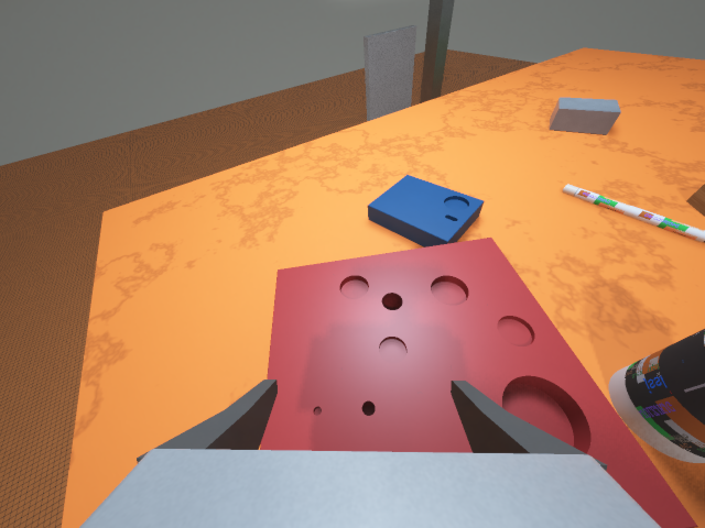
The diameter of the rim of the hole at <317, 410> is 0.5 centimeters.
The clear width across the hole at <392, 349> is 1.9 centimeters.
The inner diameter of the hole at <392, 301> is 1.6 centimeters.
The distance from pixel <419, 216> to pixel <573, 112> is 33.1 centimeters.
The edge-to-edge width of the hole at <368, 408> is 0.8 centimeters.
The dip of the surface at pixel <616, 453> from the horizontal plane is 0 deg.
